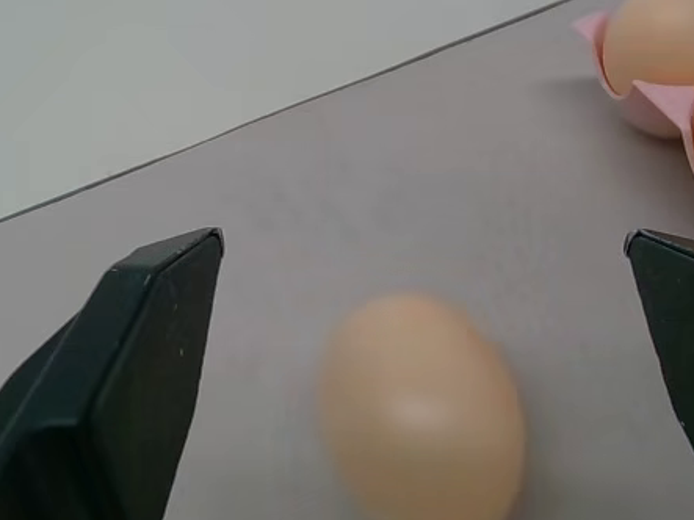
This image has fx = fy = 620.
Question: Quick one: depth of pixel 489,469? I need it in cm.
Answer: 11.1

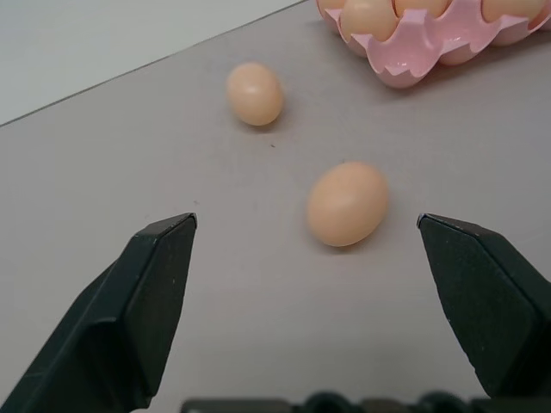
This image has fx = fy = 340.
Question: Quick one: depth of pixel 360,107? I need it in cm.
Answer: 24.6

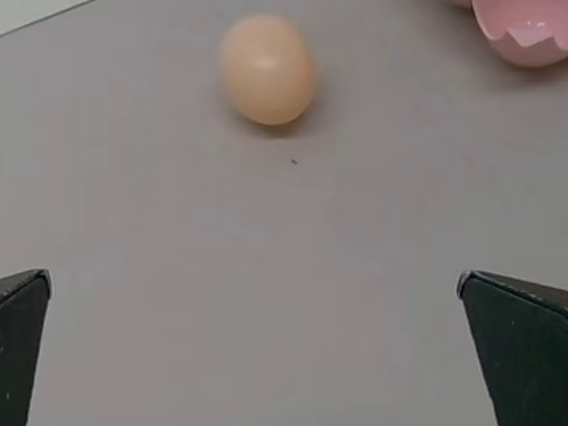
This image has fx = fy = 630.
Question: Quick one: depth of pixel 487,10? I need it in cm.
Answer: 27.2

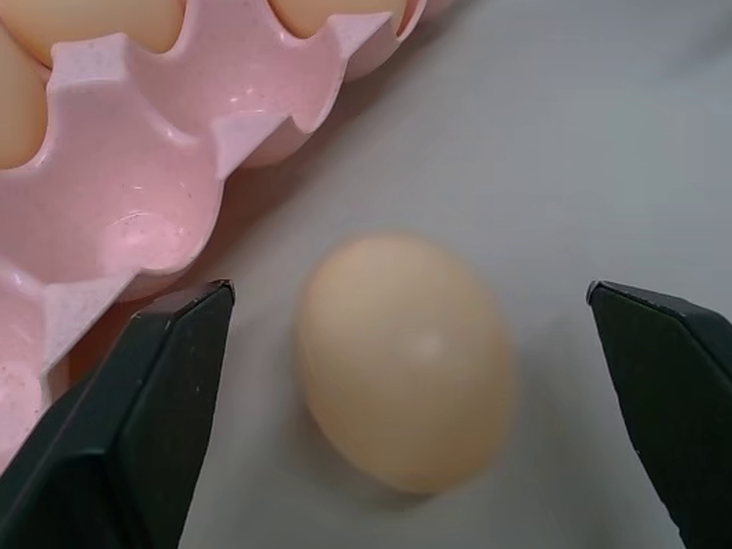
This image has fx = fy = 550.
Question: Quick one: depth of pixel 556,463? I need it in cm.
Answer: 9.6

